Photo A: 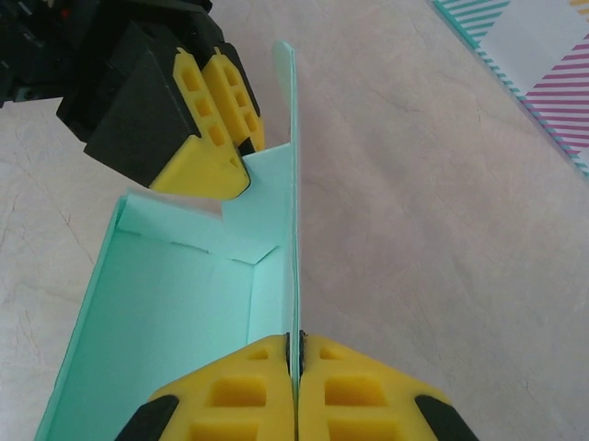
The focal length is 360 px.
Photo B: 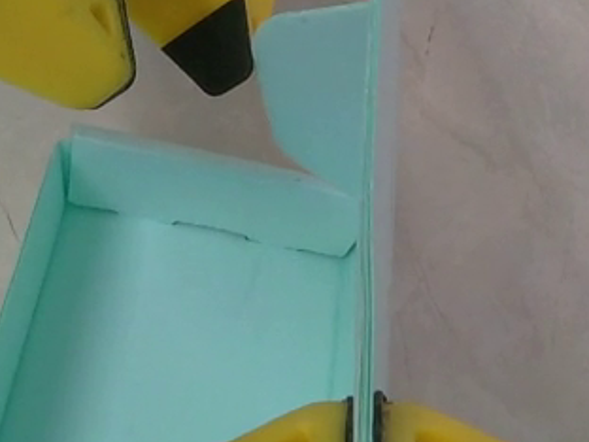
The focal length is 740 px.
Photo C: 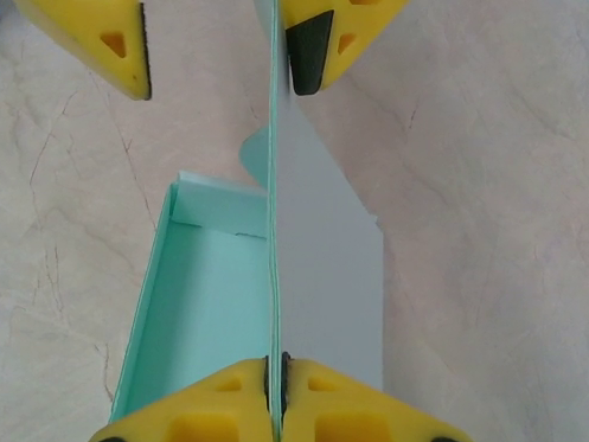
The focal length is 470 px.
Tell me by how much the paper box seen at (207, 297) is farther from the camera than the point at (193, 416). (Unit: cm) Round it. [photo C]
16 centimetres
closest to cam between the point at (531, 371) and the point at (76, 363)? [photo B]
the point at (76, 363)
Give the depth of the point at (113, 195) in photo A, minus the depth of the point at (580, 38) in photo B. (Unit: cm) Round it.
-8 centimetres
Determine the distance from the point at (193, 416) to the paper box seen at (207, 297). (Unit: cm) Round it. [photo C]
16 centimetres
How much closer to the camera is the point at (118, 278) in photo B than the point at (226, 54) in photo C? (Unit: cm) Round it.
5 centimetres
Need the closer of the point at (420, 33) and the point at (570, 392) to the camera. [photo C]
the point at (570, 392)
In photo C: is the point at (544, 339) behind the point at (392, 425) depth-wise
yes
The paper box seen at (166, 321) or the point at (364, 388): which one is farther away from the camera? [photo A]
the paper box seen at (166, 321)
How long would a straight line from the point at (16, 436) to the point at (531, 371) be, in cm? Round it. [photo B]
18 centimetres
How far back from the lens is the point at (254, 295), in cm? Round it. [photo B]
26 centimetres
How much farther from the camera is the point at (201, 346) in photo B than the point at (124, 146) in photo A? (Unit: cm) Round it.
10 centimetres
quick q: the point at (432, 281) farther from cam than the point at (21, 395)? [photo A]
yes
